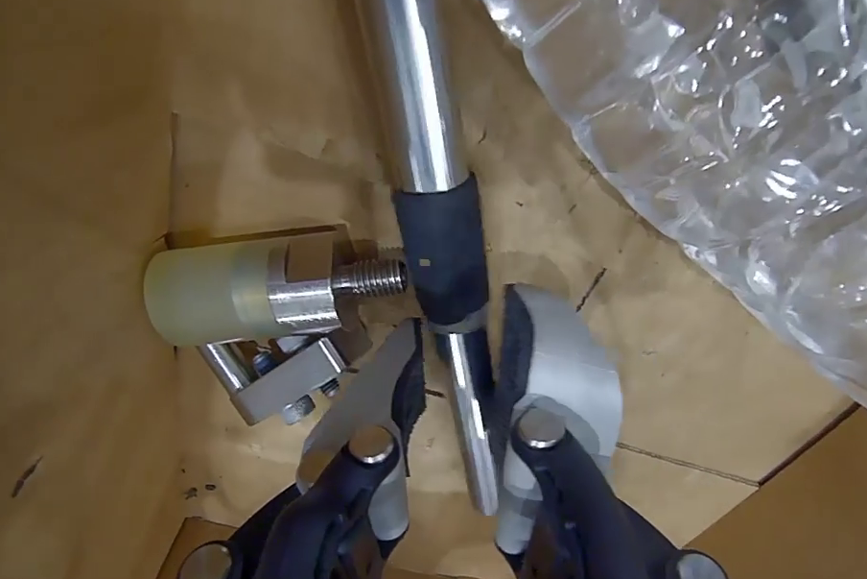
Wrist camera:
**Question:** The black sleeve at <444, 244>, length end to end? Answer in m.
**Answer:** 0.033 metres end to end.

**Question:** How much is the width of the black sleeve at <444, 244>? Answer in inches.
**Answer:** I'd put it at 0.7 inches.

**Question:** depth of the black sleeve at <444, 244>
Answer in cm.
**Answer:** 10.8 centimetres from the camera.

